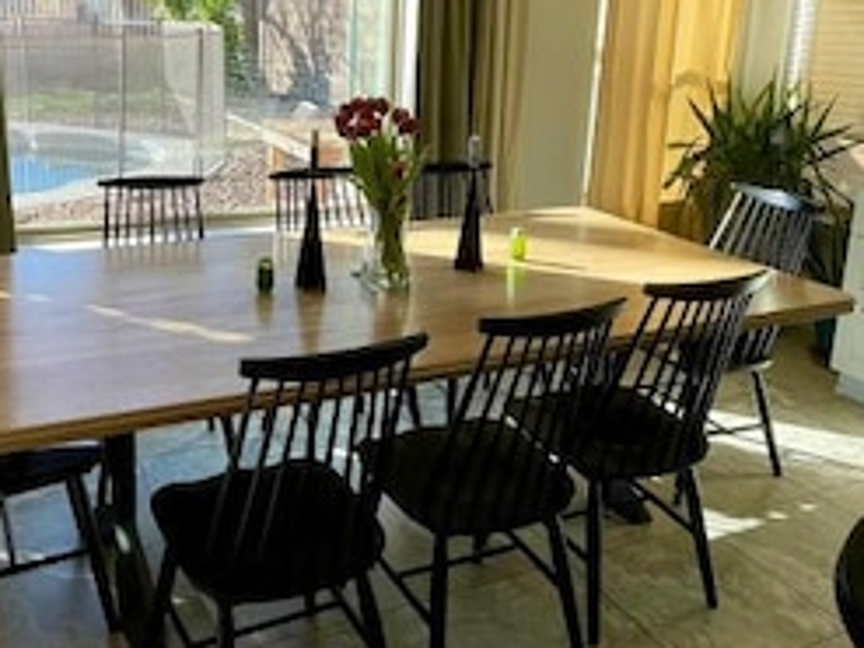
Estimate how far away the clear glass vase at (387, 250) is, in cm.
242.4
